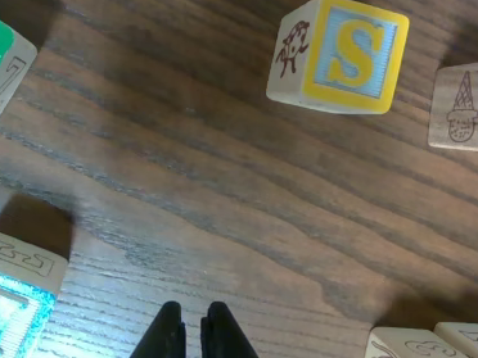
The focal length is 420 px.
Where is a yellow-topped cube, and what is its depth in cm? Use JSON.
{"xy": [342, 37], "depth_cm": 12.2}
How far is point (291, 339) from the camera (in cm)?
16.8
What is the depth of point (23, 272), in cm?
12.3
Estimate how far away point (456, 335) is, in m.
0.17
